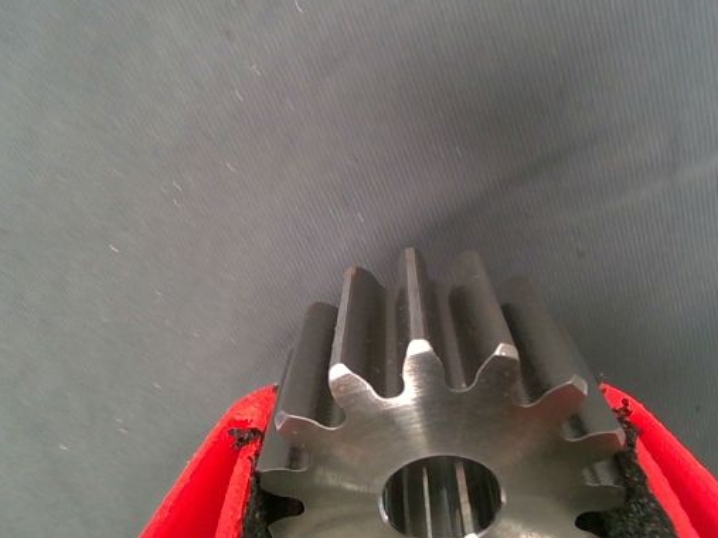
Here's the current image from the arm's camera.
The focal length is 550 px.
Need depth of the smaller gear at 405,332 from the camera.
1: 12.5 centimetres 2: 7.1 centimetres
2
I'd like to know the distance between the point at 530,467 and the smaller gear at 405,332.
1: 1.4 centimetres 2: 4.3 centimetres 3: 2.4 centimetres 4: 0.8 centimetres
3
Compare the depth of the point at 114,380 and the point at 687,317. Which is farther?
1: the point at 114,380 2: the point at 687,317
1
